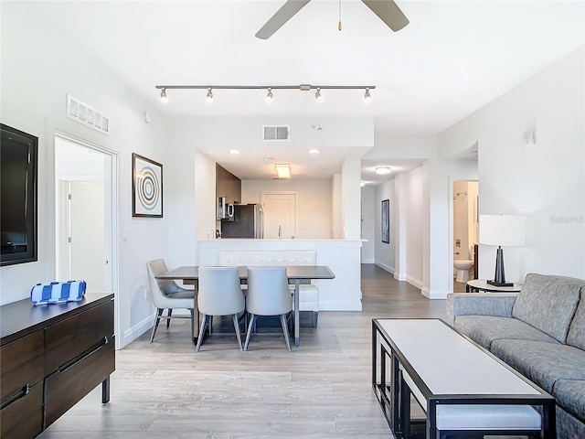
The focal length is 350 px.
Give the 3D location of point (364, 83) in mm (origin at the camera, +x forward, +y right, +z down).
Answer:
(3602, 747, -1414)

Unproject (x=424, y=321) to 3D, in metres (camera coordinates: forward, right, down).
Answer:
(2.62, 1.00, 0.77)

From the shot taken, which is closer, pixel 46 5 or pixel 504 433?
pixel 504 433

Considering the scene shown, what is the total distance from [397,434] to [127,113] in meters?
3.76

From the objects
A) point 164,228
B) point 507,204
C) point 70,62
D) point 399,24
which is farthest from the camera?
point 164,228

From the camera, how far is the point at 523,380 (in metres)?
1.67

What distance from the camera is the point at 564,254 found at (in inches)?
120

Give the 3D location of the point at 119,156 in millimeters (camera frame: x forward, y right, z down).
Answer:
(3533, -1770, -640)

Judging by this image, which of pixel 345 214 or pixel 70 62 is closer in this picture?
pixel 70 62

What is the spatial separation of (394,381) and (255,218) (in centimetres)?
532

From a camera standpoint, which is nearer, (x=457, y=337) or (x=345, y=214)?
(x=457, y=337)

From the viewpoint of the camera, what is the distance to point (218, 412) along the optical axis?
238cm

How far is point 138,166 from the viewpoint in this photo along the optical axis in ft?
12.8

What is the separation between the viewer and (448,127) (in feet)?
17.7

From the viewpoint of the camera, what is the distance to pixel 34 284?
231 cm

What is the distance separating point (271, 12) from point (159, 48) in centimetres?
107

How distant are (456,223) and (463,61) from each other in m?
5.76

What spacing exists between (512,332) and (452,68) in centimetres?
238

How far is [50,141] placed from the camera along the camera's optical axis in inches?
99.3

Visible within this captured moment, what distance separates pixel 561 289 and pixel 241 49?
124 inches

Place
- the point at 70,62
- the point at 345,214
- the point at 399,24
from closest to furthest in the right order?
the point at 399,24 → the point at 70,62 → the point at 345,214

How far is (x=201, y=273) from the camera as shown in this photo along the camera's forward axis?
11.5 feet

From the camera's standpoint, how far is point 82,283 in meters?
2.31
